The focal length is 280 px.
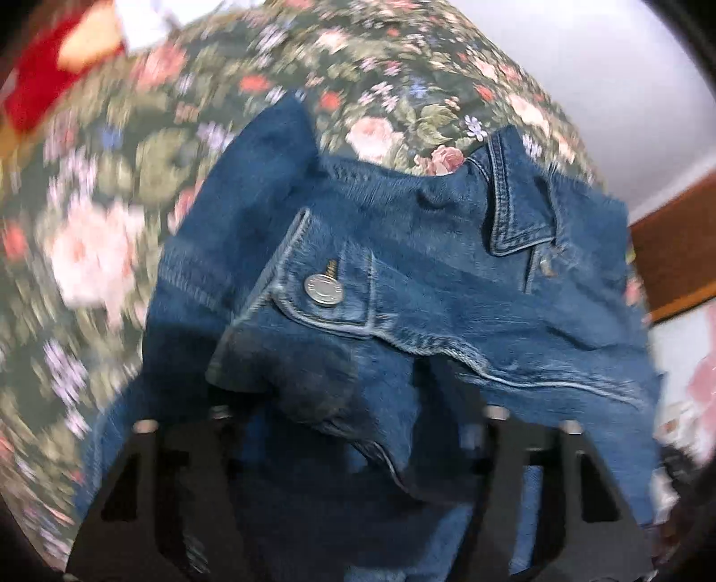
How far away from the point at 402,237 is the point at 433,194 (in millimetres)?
38

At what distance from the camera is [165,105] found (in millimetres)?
121

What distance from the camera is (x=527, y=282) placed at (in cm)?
16.5

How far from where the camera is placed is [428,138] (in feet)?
0.64

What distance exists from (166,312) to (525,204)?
0.723 feet

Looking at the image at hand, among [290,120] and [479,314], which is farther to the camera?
[479,314]

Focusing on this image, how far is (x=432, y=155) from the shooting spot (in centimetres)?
19.6

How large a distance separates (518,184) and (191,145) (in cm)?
22.2

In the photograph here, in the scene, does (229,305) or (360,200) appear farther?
(360,200)

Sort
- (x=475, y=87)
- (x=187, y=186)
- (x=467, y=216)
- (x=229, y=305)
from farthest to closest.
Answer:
1. (x=475, y=87)
2. (x=467, y=216)
3. (x=187, y=186)
4. (x=229, y=305)

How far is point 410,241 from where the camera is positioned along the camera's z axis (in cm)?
15.7

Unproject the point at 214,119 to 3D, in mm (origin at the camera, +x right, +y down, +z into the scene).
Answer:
(-96, -113, 140)

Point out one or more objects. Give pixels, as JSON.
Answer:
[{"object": "folded sleeve cuff", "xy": [313, 314]}]

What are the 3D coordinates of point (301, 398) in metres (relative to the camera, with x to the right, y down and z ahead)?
(-0.020, 0.039, 0.090)

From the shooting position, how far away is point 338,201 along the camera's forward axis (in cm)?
14.5

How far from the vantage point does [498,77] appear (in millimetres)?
352

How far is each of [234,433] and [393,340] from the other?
69 millimetres

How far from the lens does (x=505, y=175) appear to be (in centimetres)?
16.3
